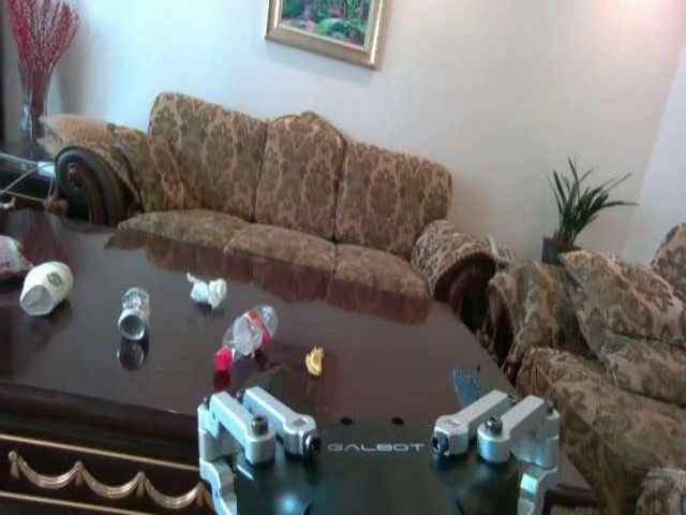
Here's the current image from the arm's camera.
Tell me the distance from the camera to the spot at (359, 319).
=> 1.14 metres
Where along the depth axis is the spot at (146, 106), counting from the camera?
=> 2.56 metres
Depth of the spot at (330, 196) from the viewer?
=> 2.39 metres
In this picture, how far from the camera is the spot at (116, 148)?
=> 1.87 metres
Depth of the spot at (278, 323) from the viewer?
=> 0.97 metres
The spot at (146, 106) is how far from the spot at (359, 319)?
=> 2.31 metres
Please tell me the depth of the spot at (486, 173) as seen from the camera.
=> 2.72 metres
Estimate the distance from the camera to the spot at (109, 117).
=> 2.55 metres
